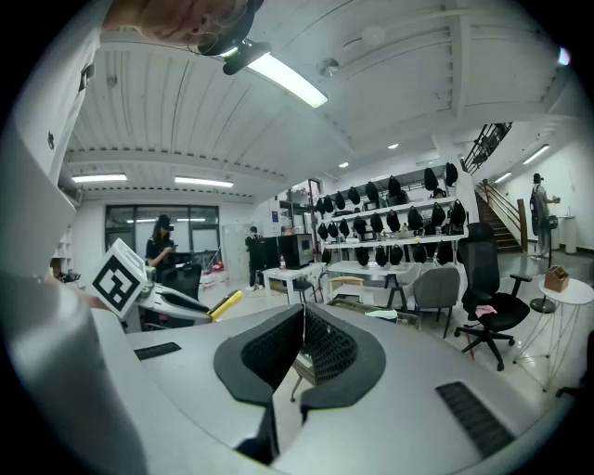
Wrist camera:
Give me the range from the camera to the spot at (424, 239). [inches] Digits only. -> 49.9
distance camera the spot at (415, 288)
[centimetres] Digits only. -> 100.7
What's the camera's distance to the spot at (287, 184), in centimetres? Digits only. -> 349.2
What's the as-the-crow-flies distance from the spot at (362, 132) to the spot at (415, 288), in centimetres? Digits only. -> 242.3
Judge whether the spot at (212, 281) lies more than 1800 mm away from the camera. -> Yes
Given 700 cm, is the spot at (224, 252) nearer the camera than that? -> Yes
